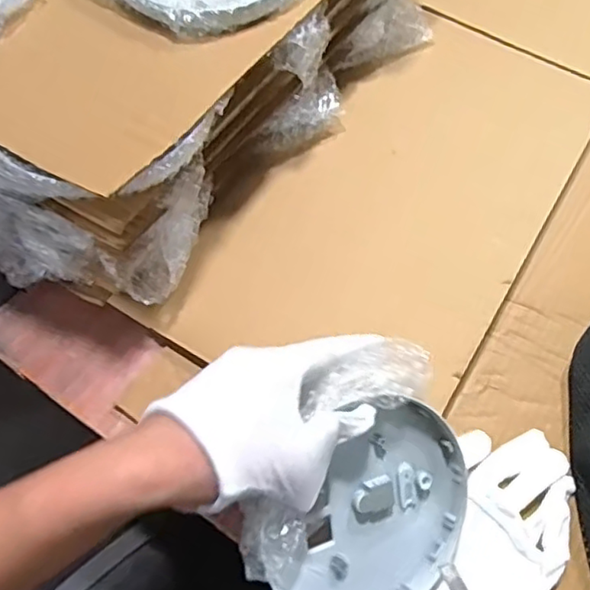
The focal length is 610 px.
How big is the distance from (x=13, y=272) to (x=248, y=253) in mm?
163

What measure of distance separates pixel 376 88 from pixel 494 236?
0.600 feet

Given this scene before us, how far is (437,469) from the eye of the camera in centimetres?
39.4

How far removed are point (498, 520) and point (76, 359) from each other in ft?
1.045

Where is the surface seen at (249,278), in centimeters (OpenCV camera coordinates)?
(-3.3, -1.3, 46.6)

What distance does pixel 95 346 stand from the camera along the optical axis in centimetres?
47.0

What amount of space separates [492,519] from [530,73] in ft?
1.325

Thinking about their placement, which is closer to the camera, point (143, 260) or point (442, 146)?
point (143, 260)

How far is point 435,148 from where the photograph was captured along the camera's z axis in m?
0.517

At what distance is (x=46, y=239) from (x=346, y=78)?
0.295 metres

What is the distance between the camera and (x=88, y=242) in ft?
1.372

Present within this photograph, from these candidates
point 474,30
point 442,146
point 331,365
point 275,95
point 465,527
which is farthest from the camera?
point 474,30

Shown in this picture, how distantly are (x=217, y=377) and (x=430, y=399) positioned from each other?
163 mm

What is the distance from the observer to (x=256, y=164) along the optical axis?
0.513m

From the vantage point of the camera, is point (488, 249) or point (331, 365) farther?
point (488, 249)

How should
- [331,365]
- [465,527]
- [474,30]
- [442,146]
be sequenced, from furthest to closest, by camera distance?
[474,30] > [442,146] > [465,527] > [331,365]

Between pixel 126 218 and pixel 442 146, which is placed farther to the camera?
pixel 442 146

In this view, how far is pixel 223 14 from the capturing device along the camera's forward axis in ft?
1.347

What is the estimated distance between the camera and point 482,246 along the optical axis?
473 millimetres

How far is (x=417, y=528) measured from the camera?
0.391 m

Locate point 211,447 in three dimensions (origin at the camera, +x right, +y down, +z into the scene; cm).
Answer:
(-3.9, 7.4, 30.9)

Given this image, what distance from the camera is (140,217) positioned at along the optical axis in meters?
0.400

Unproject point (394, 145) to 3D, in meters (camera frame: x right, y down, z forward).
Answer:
(0.088, -0.131, 0.518)
